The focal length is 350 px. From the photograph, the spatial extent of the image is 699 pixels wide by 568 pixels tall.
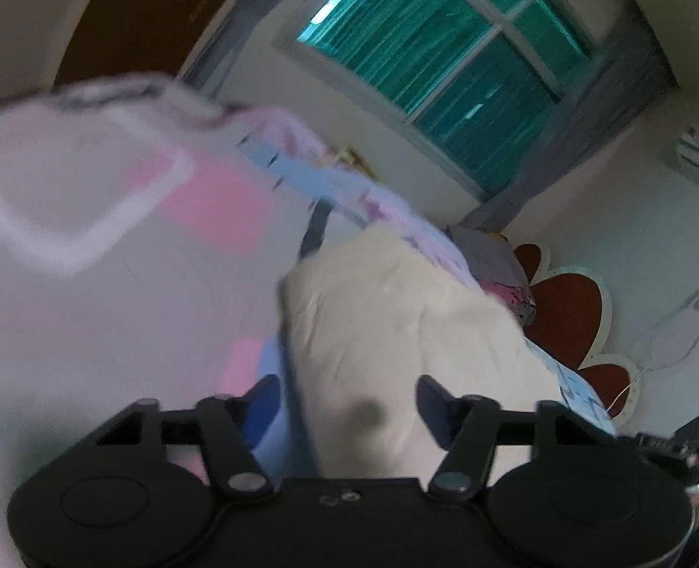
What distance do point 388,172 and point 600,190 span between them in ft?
4.591

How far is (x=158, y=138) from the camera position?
1.070 ft

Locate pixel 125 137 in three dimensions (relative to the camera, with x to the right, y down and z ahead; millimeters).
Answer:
(-227, -151, 280)

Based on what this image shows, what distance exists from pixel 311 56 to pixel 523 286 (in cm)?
156.7

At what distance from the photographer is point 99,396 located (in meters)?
0.134

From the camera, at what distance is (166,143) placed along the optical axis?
12.99 inches

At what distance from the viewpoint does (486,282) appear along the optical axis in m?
1.594

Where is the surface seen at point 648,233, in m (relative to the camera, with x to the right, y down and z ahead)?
(1.628, -0.300, 1.385)

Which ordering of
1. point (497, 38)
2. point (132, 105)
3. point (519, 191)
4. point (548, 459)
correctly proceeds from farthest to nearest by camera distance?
point (519, 191)
point (497, 38)
point (132, 105)
point (548, 459)

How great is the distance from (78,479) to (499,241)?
2080mm

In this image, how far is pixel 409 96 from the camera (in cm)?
167.7

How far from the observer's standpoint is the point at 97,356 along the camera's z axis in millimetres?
146

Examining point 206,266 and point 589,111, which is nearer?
point 206,266

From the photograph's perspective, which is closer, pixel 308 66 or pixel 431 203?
pixel 308 66

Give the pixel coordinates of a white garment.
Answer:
(397, 318)

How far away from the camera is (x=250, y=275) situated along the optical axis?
11.34 inches

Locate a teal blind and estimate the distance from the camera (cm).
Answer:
(435, 74), 161.1 cm

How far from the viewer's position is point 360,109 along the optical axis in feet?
5.425

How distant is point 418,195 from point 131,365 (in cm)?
195.3
